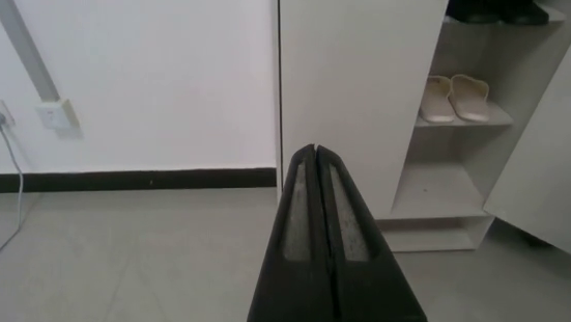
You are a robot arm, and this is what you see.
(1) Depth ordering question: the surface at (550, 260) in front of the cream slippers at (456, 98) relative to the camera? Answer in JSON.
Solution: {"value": false}
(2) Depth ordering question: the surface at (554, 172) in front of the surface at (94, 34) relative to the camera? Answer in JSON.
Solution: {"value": true}
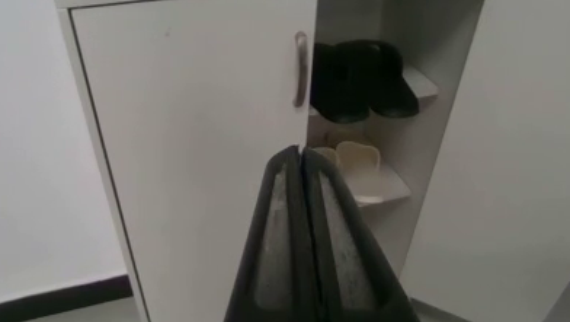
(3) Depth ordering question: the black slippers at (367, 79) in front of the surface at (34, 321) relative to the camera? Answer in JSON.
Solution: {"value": true}
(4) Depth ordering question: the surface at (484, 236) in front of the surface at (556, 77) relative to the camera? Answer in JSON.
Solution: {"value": false}
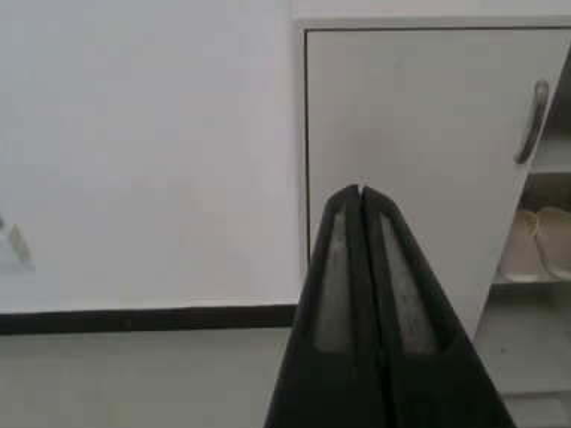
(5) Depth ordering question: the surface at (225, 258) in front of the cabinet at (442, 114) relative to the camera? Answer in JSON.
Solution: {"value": false}
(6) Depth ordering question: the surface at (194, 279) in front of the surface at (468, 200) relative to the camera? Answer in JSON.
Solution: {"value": false}
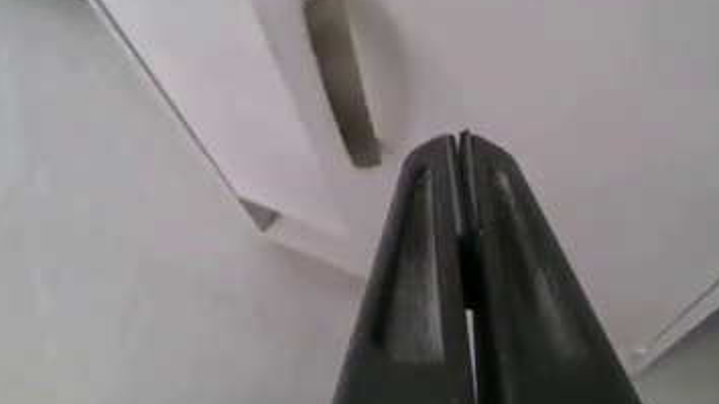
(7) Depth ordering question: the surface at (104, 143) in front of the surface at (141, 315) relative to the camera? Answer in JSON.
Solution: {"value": false}
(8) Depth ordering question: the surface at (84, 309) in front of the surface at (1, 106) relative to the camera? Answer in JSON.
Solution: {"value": true}
